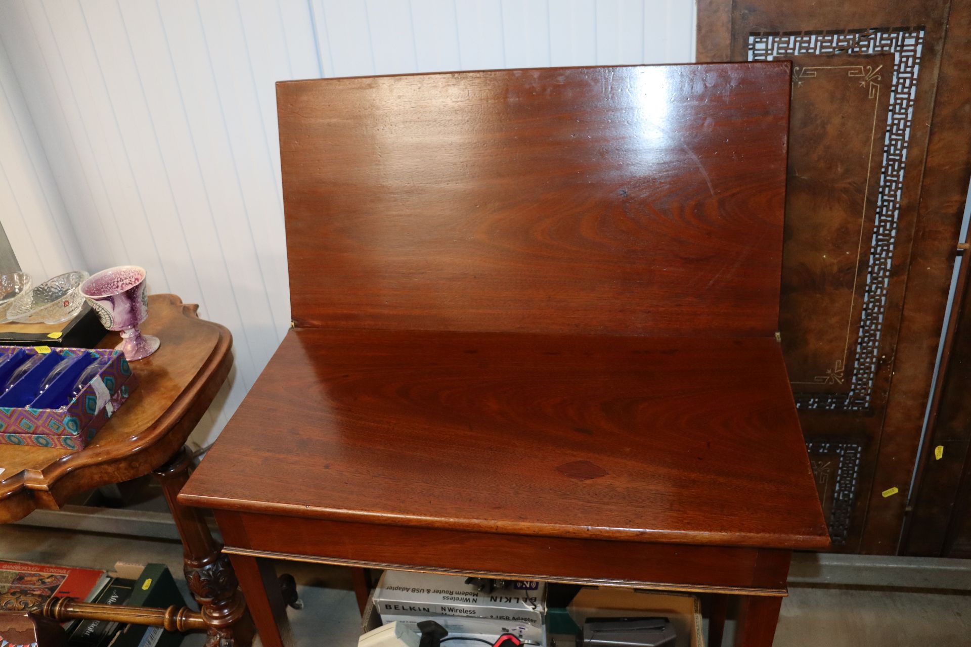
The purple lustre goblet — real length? 0.16 m
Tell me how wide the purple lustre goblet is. 0.09 m
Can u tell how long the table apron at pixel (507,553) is 0.75 m
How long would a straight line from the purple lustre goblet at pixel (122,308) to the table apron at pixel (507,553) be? 0.78 m
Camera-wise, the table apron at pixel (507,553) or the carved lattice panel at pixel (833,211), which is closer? the table apron
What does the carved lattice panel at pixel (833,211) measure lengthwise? 0.63 m
